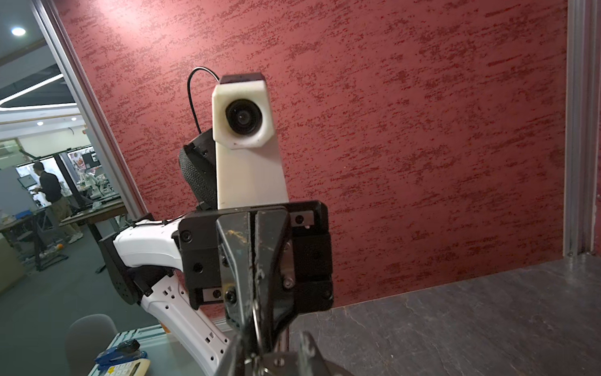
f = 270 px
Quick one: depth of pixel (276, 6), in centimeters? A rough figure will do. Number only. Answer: 57
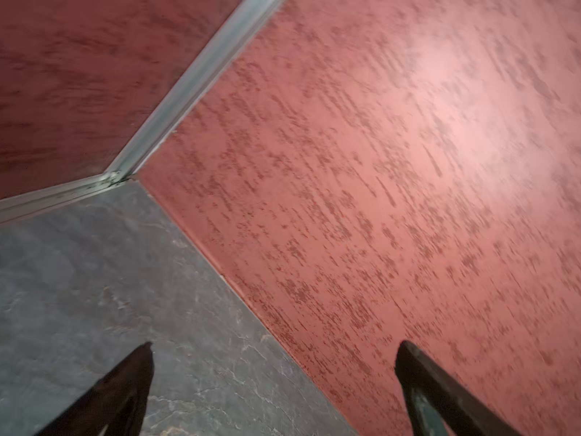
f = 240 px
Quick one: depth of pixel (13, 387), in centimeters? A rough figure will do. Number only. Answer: 22
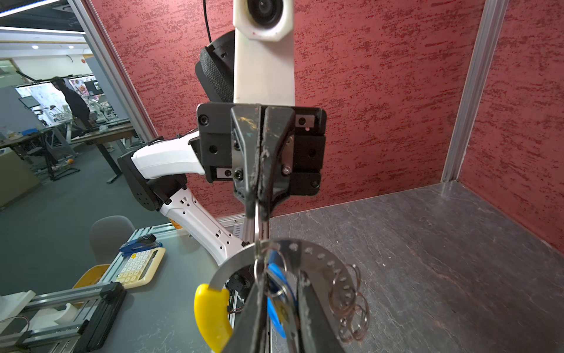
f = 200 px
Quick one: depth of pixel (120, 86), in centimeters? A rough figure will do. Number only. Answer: 56
